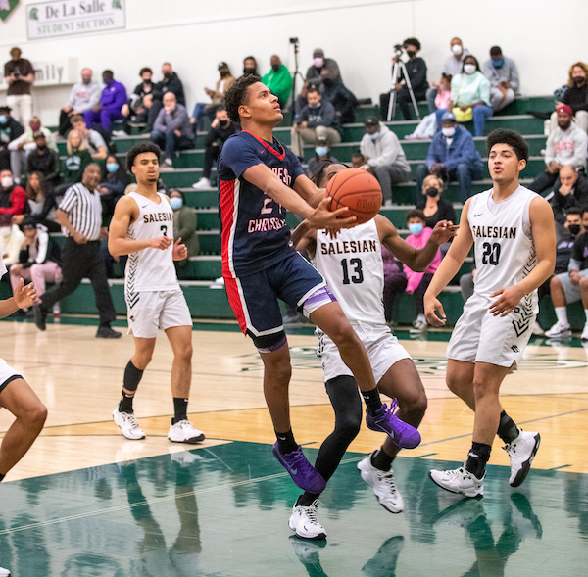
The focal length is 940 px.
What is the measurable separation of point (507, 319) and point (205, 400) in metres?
3.70

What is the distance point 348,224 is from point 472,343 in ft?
4.87

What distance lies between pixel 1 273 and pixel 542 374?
18.8ft

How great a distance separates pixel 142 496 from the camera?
4891 mm

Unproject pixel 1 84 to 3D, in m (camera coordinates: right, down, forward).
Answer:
(-6.72, -4.68, 21.55)

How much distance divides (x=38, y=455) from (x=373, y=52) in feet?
42.5

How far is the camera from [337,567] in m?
3.74

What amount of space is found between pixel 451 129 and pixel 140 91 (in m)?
7.52

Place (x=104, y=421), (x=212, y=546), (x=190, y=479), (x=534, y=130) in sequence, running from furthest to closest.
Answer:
(x=534, y=130) → (x=104, y=421) → (x=190, y=479) → (x=212, y=546)

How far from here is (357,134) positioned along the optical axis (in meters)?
16.0

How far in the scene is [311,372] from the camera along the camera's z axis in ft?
29.8

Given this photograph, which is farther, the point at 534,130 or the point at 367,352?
the point at 534,130

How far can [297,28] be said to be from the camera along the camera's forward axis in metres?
18.1

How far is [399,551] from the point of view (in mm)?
3930

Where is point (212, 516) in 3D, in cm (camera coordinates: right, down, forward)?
(-39, 110, 450)

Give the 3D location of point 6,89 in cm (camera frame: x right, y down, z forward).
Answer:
(-665, -460, 2170)

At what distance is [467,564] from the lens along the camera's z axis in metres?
3.72

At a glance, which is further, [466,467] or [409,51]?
[409,51]

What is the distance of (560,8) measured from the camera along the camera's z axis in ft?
51.1

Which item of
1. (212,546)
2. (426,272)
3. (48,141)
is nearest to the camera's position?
(212,546)

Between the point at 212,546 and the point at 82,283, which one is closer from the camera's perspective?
the point at 212,546

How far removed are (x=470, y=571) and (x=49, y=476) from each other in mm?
2718

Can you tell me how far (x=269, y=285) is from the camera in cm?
415
